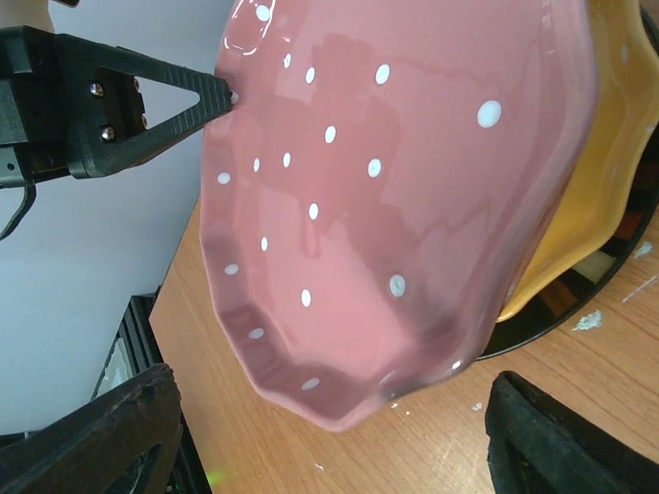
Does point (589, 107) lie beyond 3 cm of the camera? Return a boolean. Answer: true
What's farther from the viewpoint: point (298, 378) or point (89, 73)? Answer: point (89, 73)
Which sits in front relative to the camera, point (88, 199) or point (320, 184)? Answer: point (320, 184)
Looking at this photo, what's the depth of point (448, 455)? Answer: 21.8 cm
